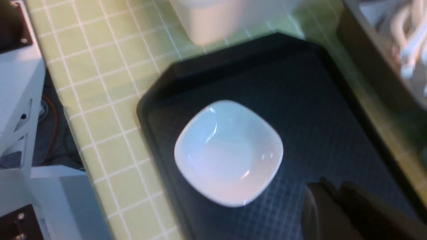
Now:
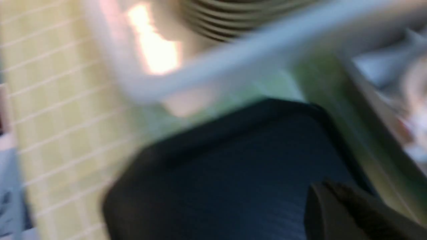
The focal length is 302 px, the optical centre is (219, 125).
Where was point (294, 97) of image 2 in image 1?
[298, 35]
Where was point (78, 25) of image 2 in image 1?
out of view
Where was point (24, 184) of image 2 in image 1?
[55, 90]
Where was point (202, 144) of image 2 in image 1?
[222, 65]
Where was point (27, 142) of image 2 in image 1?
[56, 54]
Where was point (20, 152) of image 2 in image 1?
[49, 62]
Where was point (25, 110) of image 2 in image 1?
[52, 26]
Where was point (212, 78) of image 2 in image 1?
out of view
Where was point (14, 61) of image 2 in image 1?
out of view
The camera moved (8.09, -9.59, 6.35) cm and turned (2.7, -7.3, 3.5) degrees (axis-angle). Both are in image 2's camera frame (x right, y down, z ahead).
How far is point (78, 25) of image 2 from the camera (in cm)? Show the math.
Match in image 1: out of view, so can't triangulate
Depth by eye ≈ 50.8 cm
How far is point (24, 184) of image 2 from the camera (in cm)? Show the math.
Match in image 1: (55, 90)
Lens distortion: small
With the camera's turn undone = (55, 90) rotated by (-2.7, 7.3, -3.5) degrees = (101, 114)
Disparity in x = 101 − 24 = 77 px
Pixels from centre = 101 − 219 = -118 px
Depth = (focal length × move right − pixels from centre × move ahead) / disparity = (302 × 8.09 − (-118) × 6.35) / 77 = (2443.18 − (-749.3)) / 77 = 3192.48 / 77 = 41.5 cm
